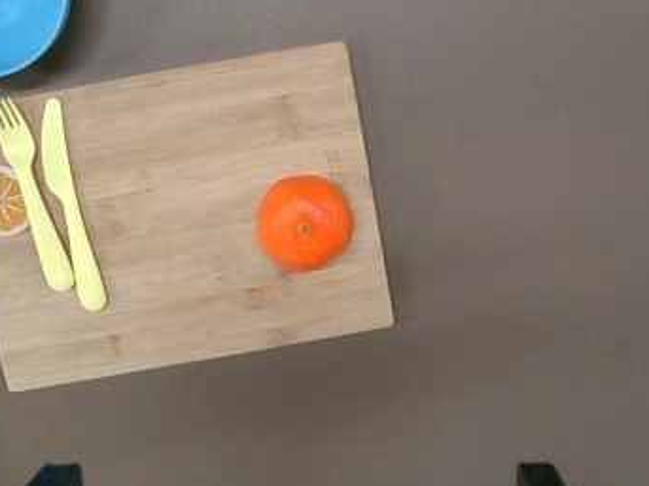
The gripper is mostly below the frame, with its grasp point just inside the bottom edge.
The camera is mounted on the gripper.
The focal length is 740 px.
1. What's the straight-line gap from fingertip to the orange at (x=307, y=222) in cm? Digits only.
38.0
